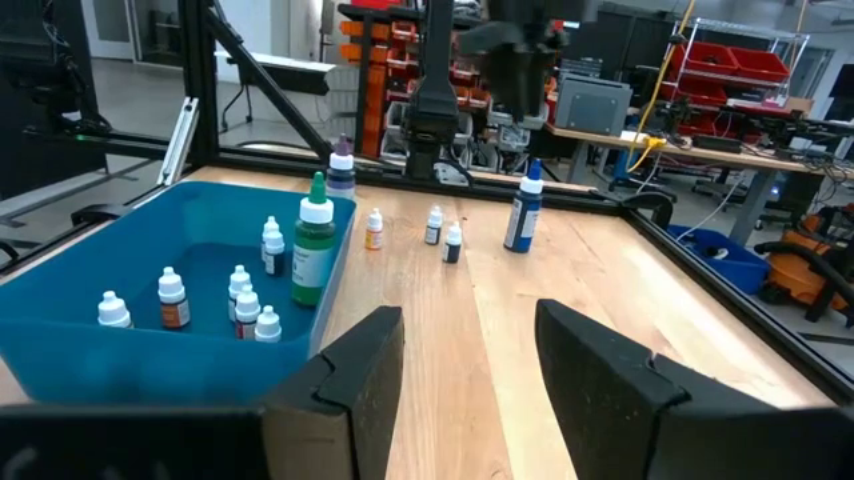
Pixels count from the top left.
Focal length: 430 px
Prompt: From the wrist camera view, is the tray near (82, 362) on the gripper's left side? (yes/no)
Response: yes

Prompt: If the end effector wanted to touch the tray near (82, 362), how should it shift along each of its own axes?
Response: left by 19.7 cm, down by 8.5 cm, forward by 9.6 cm

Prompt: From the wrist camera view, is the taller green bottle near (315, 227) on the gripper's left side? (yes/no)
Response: yes

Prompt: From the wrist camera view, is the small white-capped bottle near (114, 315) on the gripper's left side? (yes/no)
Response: yes

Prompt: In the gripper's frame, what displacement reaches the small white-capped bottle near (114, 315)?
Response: left by 21.0 cm, down by 8.2 cm, forward by 14.1 cm

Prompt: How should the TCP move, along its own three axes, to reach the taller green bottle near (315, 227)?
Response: left by 10.2 cm, down by 5.4 cm, forward by 23.1 cm

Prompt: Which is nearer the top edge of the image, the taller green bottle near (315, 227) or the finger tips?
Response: the taller green bottle near (315, 227)

